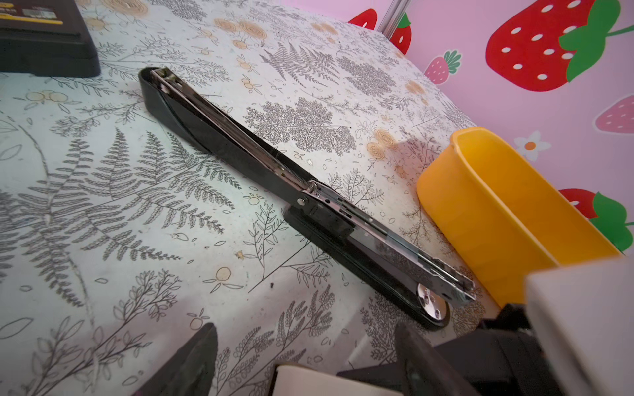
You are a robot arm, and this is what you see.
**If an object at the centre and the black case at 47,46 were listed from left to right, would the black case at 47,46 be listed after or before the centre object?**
Before

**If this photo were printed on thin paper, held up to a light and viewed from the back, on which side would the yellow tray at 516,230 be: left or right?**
Left

